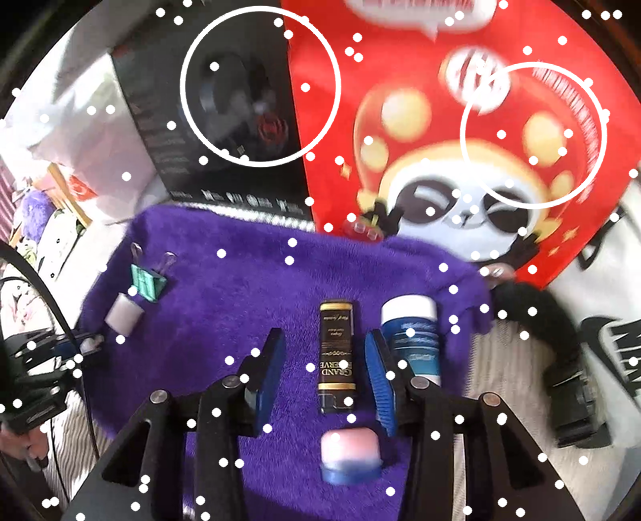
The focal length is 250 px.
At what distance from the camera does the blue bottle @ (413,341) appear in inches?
Roughly 5.1 in.

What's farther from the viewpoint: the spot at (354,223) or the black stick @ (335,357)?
The spot at (354,223).

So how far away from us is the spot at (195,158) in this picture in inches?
Roughly 8.0 in.

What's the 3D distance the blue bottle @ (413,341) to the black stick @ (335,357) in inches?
Roughly 2.0 in.

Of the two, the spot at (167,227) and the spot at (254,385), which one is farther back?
The spot at (167,227).

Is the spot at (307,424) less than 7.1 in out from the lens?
Yes.

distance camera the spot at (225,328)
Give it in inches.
Roughly 6.9 in.

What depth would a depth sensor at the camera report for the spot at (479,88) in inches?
Roughly 3.0 in.

